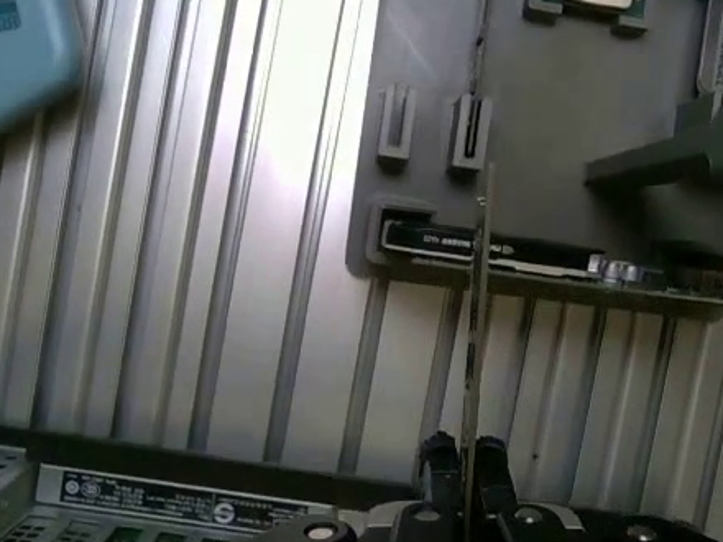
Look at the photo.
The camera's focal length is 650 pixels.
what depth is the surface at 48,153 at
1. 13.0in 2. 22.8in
1.
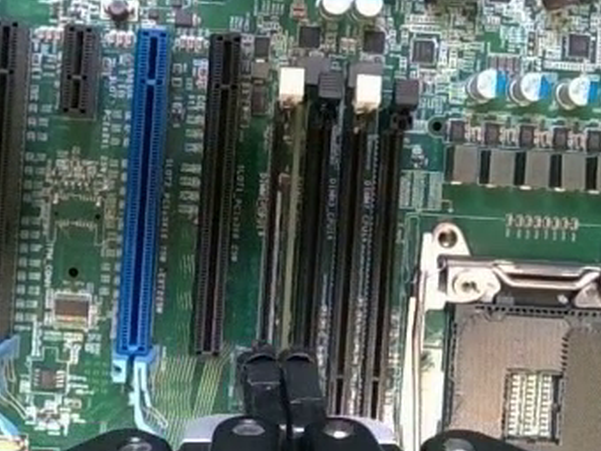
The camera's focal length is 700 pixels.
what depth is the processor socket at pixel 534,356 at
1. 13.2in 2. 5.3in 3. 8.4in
3.
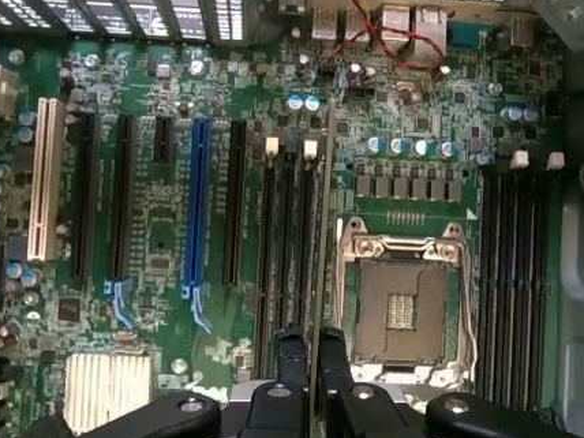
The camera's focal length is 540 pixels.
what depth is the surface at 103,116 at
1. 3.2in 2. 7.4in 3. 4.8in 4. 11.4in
4.
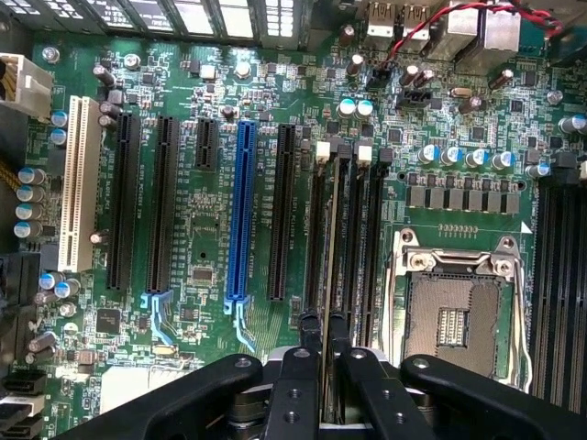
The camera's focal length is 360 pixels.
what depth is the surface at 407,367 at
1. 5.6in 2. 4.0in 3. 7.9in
2.
